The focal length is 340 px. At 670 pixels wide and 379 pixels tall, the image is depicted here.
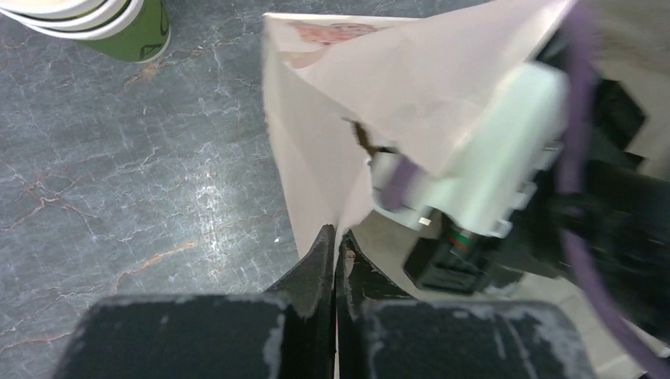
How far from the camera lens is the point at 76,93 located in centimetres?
30.4

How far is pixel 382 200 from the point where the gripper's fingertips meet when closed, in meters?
0.030

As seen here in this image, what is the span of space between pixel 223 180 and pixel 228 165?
1.6cm

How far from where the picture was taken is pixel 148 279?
33.1 cm

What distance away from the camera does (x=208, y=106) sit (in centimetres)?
32.6

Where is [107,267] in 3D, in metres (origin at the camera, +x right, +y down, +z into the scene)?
(-0.222, 0.073, 0.323)

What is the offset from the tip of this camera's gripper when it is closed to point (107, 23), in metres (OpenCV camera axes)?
(-0.141, -0.122, 0.059)

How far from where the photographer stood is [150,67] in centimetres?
31.3

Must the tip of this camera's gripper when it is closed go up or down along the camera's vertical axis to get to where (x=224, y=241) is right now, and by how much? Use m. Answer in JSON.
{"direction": "down", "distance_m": 0.032}

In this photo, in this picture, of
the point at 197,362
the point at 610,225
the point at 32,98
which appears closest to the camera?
the point at 197,362

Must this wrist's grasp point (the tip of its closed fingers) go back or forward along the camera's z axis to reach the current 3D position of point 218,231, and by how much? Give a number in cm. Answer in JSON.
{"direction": "forward", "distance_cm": 19.0}

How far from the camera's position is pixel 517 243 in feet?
0.526

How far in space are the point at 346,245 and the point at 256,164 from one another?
0.796 ft

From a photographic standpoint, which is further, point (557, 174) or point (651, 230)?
point (557, 174)

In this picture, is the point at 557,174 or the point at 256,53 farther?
the point at 256,53

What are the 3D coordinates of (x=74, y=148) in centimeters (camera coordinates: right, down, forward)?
(-24.2, -3.9, 30.7)

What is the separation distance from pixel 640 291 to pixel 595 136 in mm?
68

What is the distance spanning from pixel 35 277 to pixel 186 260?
0.429 feet

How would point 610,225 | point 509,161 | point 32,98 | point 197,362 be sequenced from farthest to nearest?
1. point 32,98
2. point 610,225
3. point 509,161
4. point 197,362

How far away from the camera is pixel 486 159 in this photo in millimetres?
110

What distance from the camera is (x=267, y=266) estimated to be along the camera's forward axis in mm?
352

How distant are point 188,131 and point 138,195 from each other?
7.7 cm

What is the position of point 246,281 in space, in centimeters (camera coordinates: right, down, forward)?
(-9.7, 9.3, 34.9)

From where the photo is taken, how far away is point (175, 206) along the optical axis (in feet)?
1.081

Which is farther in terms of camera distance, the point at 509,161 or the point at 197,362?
the point at 509,161

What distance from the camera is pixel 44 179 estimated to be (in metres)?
0.305

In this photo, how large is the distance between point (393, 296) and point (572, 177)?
0.116 m
